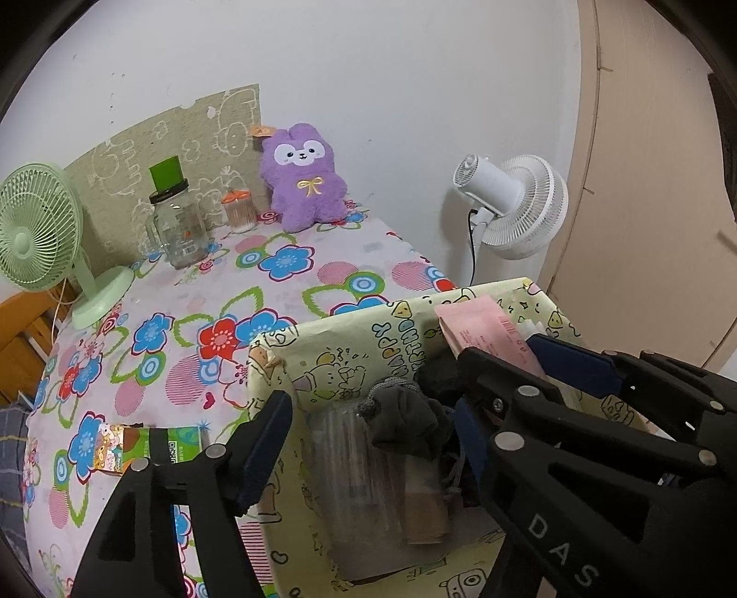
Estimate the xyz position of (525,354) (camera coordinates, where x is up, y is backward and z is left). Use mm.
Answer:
(-16, -125, -76)

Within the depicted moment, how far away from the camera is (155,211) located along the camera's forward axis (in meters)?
0.327

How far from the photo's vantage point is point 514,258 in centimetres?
62.3

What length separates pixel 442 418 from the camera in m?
0.155

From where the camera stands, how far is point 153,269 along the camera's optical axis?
0.412 meters

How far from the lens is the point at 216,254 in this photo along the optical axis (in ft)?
1.376

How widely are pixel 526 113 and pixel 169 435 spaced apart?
105.4cm

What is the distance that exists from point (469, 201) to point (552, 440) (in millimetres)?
833

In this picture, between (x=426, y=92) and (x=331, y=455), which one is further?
(x=426, y=92)

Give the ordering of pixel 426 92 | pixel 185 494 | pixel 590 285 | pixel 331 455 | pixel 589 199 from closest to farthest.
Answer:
pixel 185 494 → pixel 331 455 → pixel 426 92 → pixel 589 199 → pixel 590 285

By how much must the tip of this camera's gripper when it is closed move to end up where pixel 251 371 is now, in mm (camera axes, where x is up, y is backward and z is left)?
(10, 0, 60)

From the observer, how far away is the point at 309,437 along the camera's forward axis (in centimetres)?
18.2

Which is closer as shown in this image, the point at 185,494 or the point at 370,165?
the point at 185,494

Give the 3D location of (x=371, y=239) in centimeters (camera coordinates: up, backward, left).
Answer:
(12.5, -42.0, 0.0)

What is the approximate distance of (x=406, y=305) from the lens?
0.538ft

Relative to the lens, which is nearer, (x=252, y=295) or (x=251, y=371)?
(x=251, y=371)

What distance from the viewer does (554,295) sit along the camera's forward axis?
1075 mm

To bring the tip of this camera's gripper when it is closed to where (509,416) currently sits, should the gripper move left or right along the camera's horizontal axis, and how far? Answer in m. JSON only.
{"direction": "right", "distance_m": 0.040}

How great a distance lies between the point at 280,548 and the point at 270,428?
0.049m

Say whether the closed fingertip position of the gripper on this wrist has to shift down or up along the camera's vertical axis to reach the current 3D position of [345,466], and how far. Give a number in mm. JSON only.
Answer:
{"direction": "down", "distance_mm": 57}

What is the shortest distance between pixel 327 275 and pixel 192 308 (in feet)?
0.616

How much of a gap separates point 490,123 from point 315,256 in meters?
0.646

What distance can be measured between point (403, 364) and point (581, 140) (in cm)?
109.9

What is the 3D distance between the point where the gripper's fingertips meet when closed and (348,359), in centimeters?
4.7

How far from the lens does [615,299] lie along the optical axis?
29.94 inches

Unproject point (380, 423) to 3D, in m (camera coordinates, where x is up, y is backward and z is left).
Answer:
(-0.058, -0.155, -0.005)

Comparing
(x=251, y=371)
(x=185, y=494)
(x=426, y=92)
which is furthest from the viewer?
(x=426, y=92)
